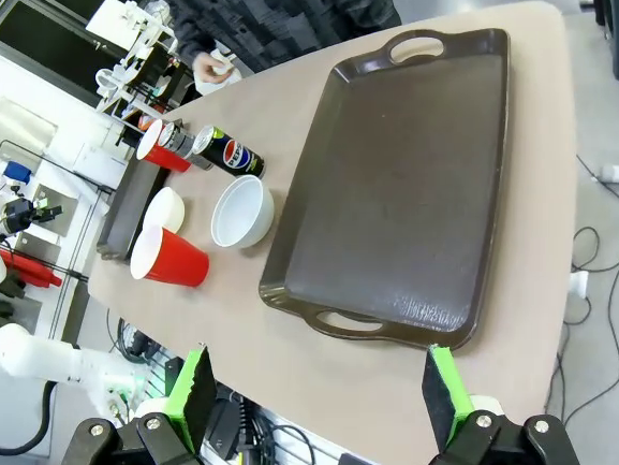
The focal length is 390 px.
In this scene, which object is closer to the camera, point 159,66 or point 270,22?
point 270,22

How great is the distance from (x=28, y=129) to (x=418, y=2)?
3.411 meters

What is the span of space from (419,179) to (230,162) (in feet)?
0.992

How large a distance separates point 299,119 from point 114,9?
2595 mm

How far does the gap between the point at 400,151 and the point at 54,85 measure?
12.518 feet

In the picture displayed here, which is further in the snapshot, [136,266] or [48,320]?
[48,320]

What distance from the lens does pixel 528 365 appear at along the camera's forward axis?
0.282 meters

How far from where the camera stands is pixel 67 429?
2.851m

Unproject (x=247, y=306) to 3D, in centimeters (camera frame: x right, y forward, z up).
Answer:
(-8.8, 54.1, -10.5)

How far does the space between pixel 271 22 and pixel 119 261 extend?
0.679 meters

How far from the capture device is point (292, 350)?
0.460 m

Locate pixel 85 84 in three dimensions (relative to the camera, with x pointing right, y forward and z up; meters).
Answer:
(-2.178, 3.170, 1.456)

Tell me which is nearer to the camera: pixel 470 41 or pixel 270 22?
pixel 470 41

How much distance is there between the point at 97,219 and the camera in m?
3.647

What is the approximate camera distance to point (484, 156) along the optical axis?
1.253 ft

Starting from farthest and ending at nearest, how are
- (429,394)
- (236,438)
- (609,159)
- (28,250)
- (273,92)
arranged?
1. (28,250)
2. (609,159)
3. (273,92)
4. (236,438)
5. (429,394)

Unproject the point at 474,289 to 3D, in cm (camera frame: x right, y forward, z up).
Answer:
(15.5, 34.1, -5.3)

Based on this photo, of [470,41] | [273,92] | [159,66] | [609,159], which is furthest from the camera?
[159,66]

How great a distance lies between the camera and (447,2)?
5.599 feet

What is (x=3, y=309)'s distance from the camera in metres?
2.861

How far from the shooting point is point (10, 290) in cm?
287.8

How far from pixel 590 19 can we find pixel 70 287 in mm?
4570

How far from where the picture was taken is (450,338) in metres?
0.327
